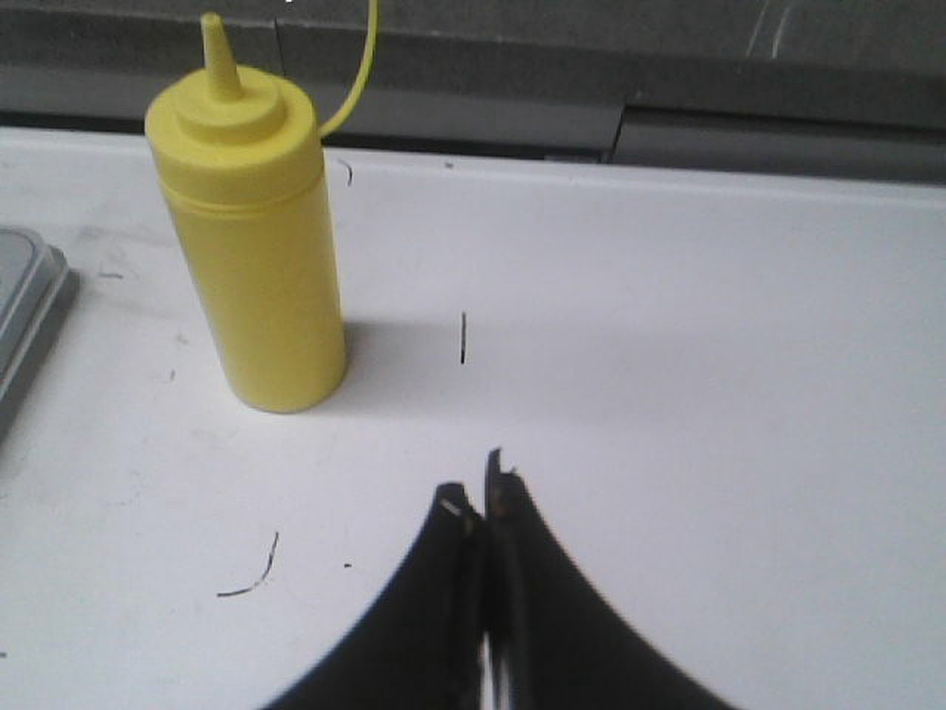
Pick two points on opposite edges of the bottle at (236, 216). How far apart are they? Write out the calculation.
Physical size ≈ 5.8 cm
Edge pixels: (178, 233), (326, 191)
Size in pixels = √((326 − 178)² + (233 − 191)²) = 154 px
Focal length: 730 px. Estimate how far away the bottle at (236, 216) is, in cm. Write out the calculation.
Distance = focal length × physical size ÷ size in pixels = 730 × 5.8 ÷ 154 = 27.5 cm
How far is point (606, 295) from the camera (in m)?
0.448
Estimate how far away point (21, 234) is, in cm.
39.1
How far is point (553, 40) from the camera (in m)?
0.448
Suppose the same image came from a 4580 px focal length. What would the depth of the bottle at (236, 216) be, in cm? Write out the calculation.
Distance = focal length × physical size ÷ size in pixels = 4580 × 5.8 ÷ 154 = 172.5 cm
